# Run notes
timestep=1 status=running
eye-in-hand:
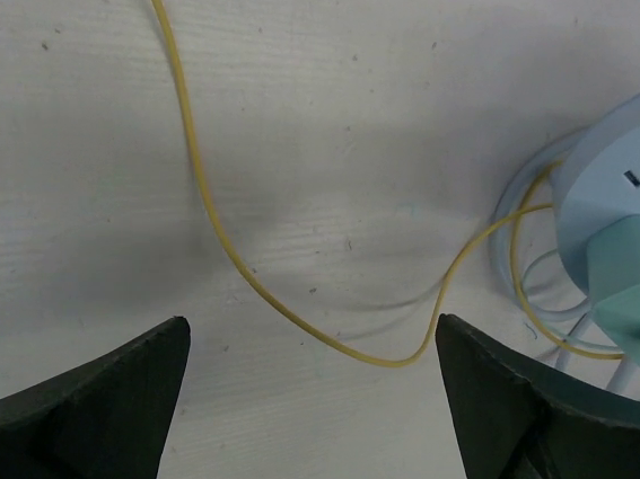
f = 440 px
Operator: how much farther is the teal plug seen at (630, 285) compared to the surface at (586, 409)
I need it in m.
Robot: 0.07
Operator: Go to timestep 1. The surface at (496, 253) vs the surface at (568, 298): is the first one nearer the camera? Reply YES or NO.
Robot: YES
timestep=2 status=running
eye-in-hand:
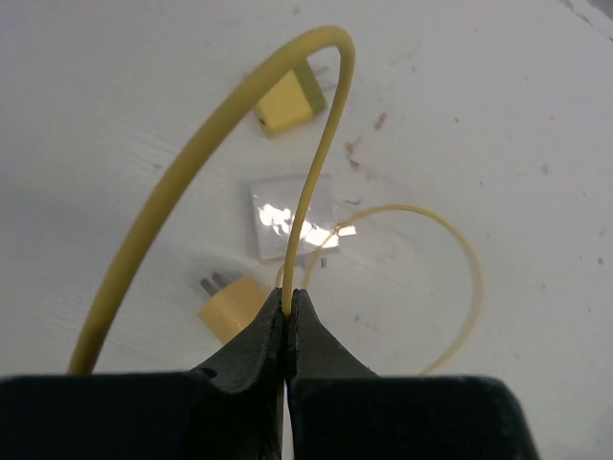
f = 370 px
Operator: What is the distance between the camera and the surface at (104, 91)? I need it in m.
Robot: 0.24
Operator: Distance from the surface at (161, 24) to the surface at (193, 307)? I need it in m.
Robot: 0.20
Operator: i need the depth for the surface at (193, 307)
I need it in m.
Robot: 0.26
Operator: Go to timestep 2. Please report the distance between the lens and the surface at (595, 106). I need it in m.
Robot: 0.34
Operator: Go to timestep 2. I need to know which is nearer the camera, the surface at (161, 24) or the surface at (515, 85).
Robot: surface at (161, 24)
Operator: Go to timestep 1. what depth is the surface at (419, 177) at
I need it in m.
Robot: 0.23
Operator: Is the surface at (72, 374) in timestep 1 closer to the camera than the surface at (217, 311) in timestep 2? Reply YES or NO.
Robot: YES
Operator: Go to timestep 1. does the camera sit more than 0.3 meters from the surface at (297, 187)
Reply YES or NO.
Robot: NO
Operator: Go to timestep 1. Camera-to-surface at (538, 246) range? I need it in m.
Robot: 0.28
